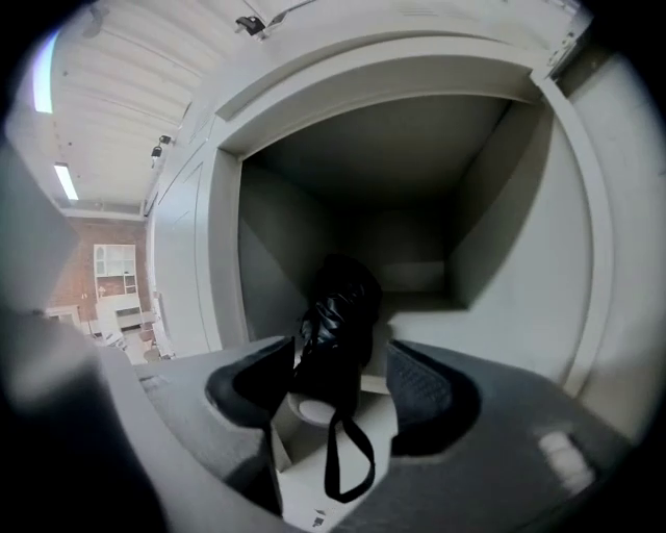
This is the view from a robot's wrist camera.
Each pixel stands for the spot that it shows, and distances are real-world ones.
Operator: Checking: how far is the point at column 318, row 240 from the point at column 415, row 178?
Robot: Estimated: 216 mm.
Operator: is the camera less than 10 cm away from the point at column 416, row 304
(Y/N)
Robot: N.
